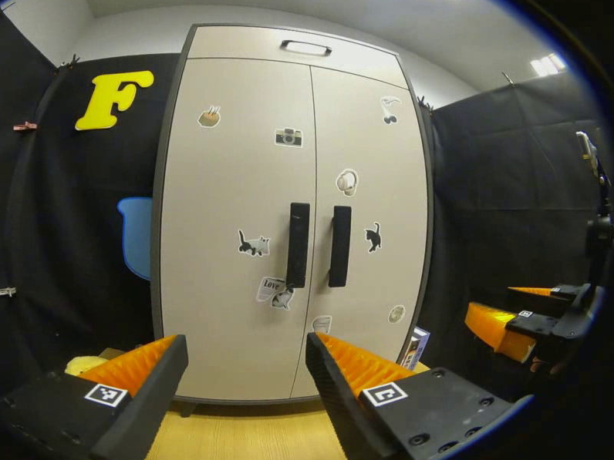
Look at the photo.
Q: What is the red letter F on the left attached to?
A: The letter F is actually yellow, and it is on the black curtain.
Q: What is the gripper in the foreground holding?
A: The gripper isn't holding anything; its jaws are open and empty.
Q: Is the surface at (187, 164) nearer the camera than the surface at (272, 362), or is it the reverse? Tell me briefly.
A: The surface at (187, 164), I think.
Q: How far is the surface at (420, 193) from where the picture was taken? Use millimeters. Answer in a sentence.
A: It's 479 mm away.
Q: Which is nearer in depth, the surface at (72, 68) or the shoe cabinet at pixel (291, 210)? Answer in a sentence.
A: The shoe cabinet at pixel (291, 210) is nearer.
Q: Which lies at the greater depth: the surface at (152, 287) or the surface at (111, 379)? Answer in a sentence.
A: The surface at (152, 287) lies farther out.
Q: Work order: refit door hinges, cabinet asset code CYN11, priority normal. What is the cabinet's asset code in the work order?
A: The cabinet's asset code is CYN11.
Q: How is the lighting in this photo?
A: Bright and fairly even
